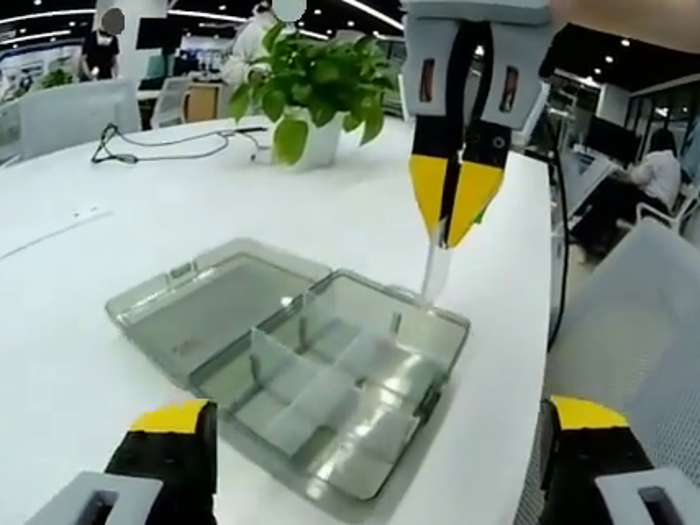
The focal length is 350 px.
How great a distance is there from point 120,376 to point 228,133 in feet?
2.902

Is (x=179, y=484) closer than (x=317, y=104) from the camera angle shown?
Yes

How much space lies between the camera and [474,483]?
172 millimetres

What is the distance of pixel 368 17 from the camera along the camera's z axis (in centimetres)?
428.2

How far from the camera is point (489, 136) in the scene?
0.150 meters

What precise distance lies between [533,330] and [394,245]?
20.5 cm

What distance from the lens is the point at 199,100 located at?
3.674 m

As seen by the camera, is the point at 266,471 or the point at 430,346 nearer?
the point at 266,471

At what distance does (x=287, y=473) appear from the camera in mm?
169

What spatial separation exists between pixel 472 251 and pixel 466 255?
0.060 feet

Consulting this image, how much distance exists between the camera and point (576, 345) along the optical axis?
282 mm

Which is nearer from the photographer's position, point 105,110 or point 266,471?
point 266,471

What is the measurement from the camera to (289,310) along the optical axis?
0.240 metres

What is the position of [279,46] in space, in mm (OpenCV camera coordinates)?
(-154, -442, 605)

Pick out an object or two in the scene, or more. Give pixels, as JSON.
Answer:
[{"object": "short clear divider", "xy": [431, 276]}]

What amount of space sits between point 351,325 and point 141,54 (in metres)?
4.229

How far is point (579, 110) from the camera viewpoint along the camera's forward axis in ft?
13.134

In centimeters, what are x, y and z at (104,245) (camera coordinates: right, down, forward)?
(-29.9, -1.8, 34.1)
